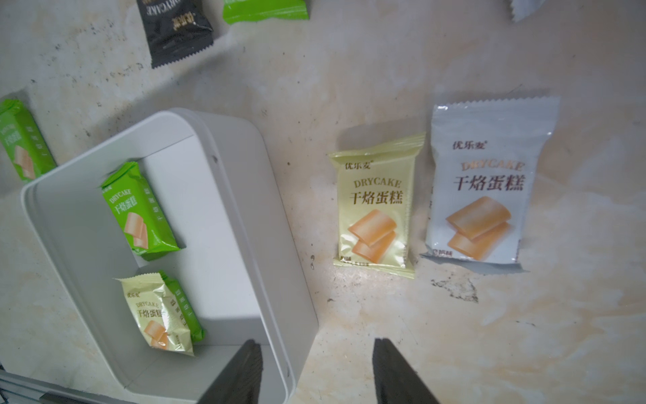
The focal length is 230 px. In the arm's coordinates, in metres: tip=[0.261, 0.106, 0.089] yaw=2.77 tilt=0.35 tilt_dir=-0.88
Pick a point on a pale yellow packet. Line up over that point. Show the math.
Pale yellow packet: at (153, 305)
Going straight down, the gripper lands at: (348, 264)
Offset right in the image: about -0.165 m
Offset up in the image: about -0.055 m
Image right, in the arm's axes = (cos(yaw), sin(yaw)) = (cos(2.77), sin(2.77)) = (-0.932, 0.363)
Image up, in the arm's axes = (-sin(yaw), cos(yaw)) = (-0.363, -0.932)
Move = offset right * image right + offset up * image up = -0.165 * (-0.932, 0.363) + (-0.055) * (-0.363, -0.932) = (0.174, -0.009) m
New position = tip + move = (0.261, 0.106) + (0.174, -0.009) = (0.435, 0.097) m
Length of the move = sqrt(0.174^2 + (-0.009)^2) = 0.174 m
Lined up before the move (within 0.02 m)? 0.174 >= 0.02, so no
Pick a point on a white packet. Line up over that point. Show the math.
White packet: at (488, 136)
Going straight down, the gripper lands at: (348, 264)
Offset right in the image: about 0.066 m
Offset up in the image: about 0.077 m
Image right, in the arm's axes = (cos(yaw), sin(yaw)) = (cos(2.77), sin(2.77)) = (-0.932, 0.363)
Image up, in the arm's axes = (-sin(yaw), cos(yaw)) = (-0.363, -0.932)
Move = offset right * image right + offset up * image up = 0.066 * (-0.932, 0.363) + 0.077 * (-0.363, -0.932) = (-0.089, -0.048) m
New position = tip + move = (0.261, 0.106) + (-0.089, -0.048) = (0.172, 0.058) m
Length of the move = sqrt((-0.089)^2 + (-0.048)^2) = 0.101 m
Lined up before the move (within 0.02 m)? 0.101 >= 0.02, so no
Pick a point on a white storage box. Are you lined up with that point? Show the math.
White storage box: at (225, 257)
Going straight down, the gripper lands at: (348, 264)
Offset right in the image: about -0.110 m
Offset up in the image: about -0.018 m, after correcting for the viewing angle (in raw pixels, the point is above the landing spot)
Image right, in the arm's axes = (cos(yaw), sin(yaw)) = (cos(2.77), sin(2.77)) = (-0.932, 0.363)
Image up, in the arm's axes = (-sin(yaw), cos(yaw)) = (-0.363, -0.932)
Move = offset right * image right + offset up * image up = -0.110 * (-0.932, 0.363) + (-0.018) * (-0.363, -0.932) = (0.109, -0.023) m
New position = tip + move = (0.261, 0.106) + (0.109, -0.023) = (0.370, 0.083) m
Length of the move = sqrt(0.109^2 + (-0.023)^2) = 0.111 m
Lined up (within 0.02 m)? 0.111 >= 0.02, so no
